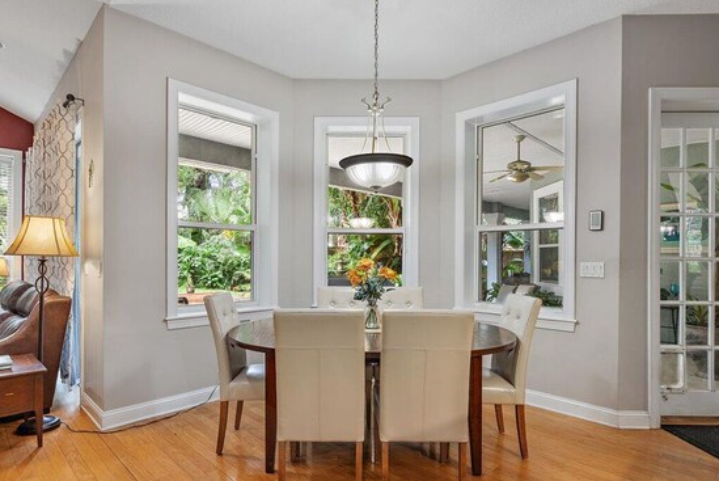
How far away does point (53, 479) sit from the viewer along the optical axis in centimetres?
216

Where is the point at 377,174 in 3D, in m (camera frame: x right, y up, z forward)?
(0.11, 0.41, 2.65)

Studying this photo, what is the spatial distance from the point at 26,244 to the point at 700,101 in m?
4.64

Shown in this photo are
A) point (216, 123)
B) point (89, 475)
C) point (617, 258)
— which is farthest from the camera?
point (216, 123)

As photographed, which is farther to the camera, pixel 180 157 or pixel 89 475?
pixel 180 157

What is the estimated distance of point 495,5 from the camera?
9.63 feet

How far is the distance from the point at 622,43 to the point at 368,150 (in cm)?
218

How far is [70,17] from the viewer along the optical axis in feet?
9.77

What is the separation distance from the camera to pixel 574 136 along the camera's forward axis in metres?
3.28

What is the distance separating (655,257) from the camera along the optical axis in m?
3.04

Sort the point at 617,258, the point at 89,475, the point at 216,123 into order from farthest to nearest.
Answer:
the point at 216,123 > the point at 617,258 > the point at 89,475

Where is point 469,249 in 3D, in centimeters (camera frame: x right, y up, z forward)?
(100, -8, 396)

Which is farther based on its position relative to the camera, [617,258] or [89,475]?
[617,258]

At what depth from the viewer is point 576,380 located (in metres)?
3.22

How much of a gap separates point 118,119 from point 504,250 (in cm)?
325

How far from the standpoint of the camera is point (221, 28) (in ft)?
10.4

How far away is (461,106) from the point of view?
394cm

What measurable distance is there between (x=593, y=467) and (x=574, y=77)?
105 inches

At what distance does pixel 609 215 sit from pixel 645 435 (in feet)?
4.87

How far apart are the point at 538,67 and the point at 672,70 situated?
877 millimetres

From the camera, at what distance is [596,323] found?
10.3 ft

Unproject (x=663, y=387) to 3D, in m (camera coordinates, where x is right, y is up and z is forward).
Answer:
(2.22, -1.07, 3.20)

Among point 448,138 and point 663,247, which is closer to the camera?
point 663,247
